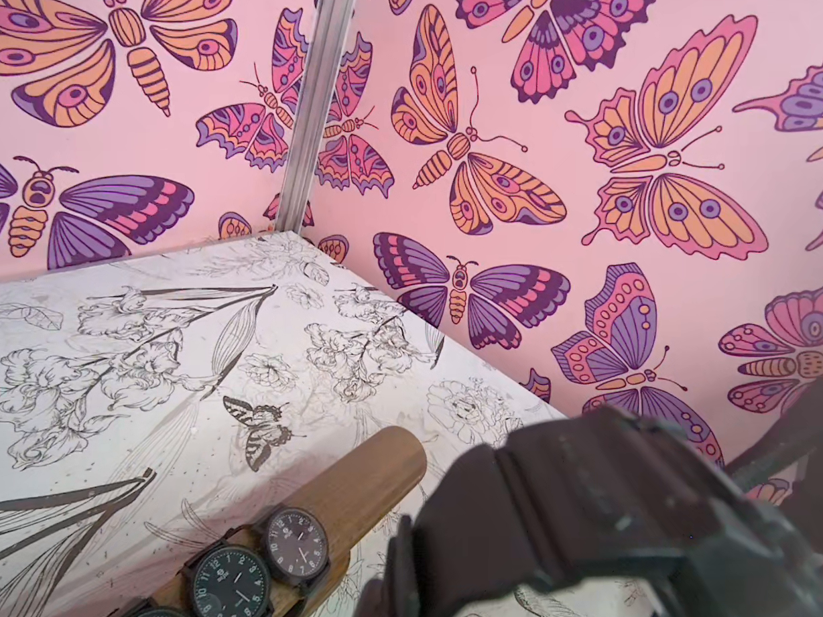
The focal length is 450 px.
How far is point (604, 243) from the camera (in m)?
0.600
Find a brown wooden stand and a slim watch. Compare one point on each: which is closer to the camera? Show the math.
Brown wooden stand: at (351, 495), depth ≈ 31.1 cm
Slim watch: at (293, 536), depth ≈ 26.4 cm
Compare the depths: 26.4 < 31.1
Closer to the camera: slim watch
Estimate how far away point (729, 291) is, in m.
0.546
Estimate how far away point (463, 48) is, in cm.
61.8
